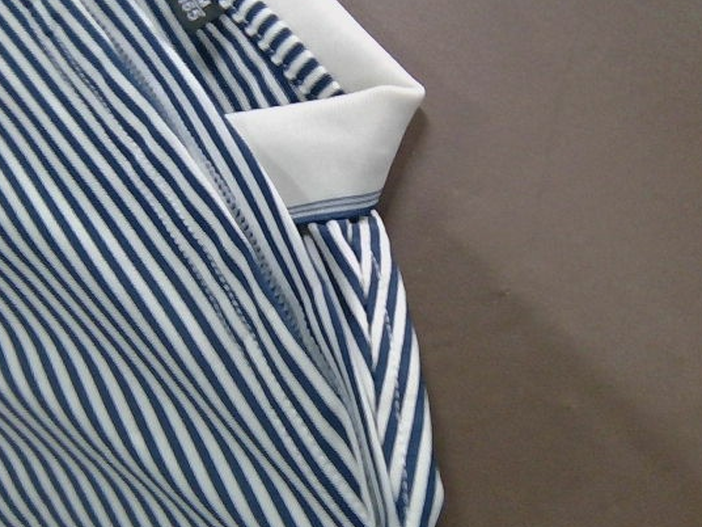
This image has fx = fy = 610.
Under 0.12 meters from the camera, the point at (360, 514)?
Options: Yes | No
No

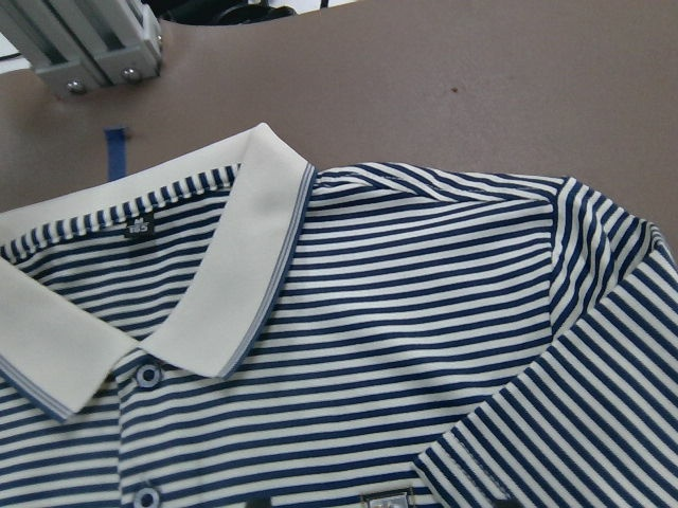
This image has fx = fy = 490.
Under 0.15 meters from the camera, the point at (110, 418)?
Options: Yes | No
No

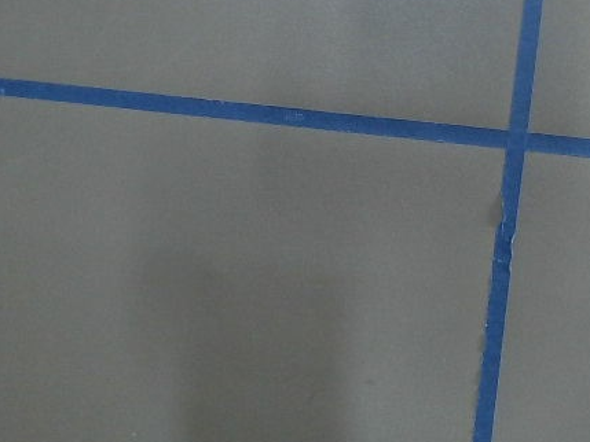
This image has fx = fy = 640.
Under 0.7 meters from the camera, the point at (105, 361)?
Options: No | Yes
Yes

